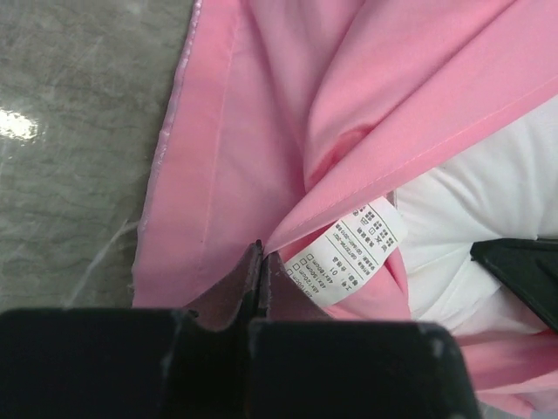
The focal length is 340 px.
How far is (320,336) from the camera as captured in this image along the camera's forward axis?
1.29 inches

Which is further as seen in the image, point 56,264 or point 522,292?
point 522,292

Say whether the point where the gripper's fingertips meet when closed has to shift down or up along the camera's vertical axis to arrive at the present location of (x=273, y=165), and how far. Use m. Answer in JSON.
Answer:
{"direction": "up", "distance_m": 0.041}

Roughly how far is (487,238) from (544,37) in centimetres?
11.7

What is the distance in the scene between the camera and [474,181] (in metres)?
0.179

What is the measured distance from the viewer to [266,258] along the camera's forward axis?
0.413ft

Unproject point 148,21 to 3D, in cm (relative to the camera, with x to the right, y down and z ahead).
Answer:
(-7.4, -10.9, 19.3)

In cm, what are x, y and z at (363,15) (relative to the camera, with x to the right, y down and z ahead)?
(3.8, -8.8, 15.2)

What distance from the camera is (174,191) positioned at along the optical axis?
18.4 centimetres

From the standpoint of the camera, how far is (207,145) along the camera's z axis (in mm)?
191

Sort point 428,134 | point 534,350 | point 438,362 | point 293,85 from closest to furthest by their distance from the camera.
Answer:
1. point 438,362
2. point 428,134
3. point 293,85
4. point 534,350

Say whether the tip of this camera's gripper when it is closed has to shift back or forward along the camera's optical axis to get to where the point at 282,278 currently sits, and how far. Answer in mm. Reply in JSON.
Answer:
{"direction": "back", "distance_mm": 46}

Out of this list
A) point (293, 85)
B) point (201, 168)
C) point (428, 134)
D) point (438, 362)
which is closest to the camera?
point (438, 362)

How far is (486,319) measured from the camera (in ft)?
0.739

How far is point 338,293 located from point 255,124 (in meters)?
0.100

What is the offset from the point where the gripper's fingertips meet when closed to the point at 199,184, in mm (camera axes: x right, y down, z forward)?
(-37, -32, 37)

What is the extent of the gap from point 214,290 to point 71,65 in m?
0.151

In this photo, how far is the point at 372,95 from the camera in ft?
0.482

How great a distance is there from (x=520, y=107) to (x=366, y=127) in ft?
0.198

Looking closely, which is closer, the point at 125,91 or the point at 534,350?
the point at 125,91

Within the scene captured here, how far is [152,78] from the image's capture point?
196 millimetres

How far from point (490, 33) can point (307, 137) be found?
8.2cm

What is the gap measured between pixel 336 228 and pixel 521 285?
148 millimetres

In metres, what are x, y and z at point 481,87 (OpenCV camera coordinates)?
(0.082, -0.050, 0.136)

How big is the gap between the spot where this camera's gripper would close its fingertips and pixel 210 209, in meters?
0.049

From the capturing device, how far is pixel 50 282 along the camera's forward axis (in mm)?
172

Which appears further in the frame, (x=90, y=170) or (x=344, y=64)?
(x=90, y=170)
